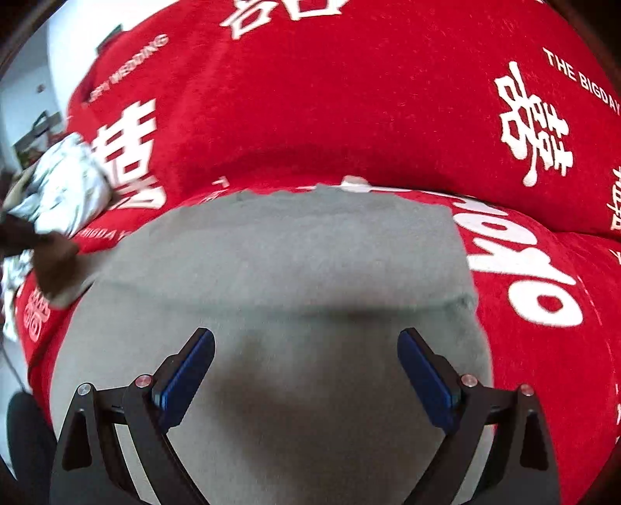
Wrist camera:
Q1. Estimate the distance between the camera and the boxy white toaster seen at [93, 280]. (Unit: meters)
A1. I can't answer that: there isn't a boxy white toaster in the photo.

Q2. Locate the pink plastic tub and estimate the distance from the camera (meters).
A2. I don't see the pink plastic tub anywhere in the frame.

Q3. Distance of the spot at [330, 103] relative to the spot at [287, 384]? (Unit: meters)
A3. Straight line: 0.326 m.

Q4. At which pixel can you see a grey sweater, and how far away, in meters?
A4. [272, 263], 0.214 m

